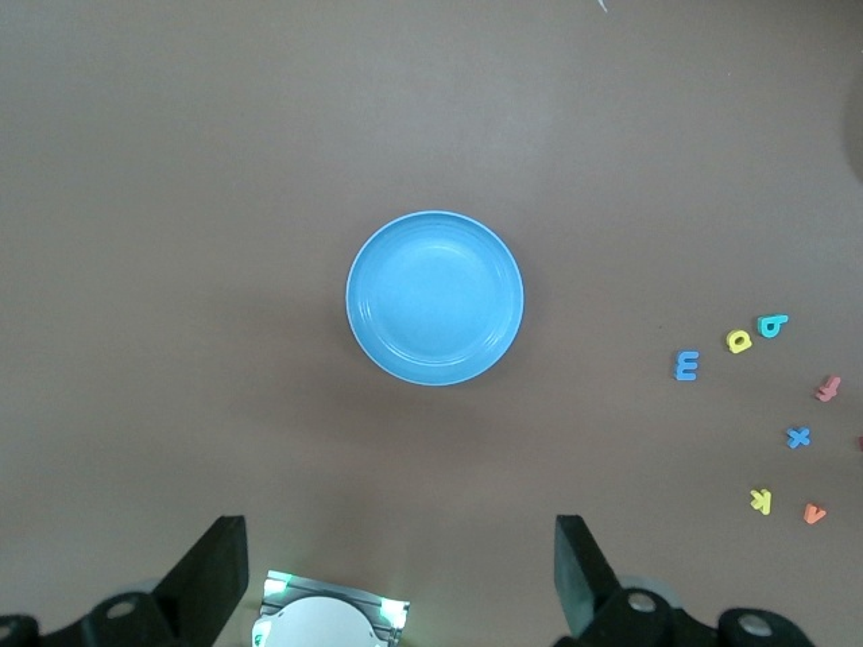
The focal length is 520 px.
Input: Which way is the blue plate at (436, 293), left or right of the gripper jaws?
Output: Pretty sure it's right.
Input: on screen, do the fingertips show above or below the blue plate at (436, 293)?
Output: The fingertips appear below the blue plate at (436, 293) in the image.
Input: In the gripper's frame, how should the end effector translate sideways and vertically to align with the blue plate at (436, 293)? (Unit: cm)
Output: Move the gripper 1.0 cm right and 6.5 cm up.
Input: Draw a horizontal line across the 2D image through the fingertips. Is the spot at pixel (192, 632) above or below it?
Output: The spot at pixel (192, 632) appears below the fingertips in the 2D image.
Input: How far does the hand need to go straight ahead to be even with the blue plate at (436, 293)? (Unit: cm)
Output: About 43.9 cm, forward only.
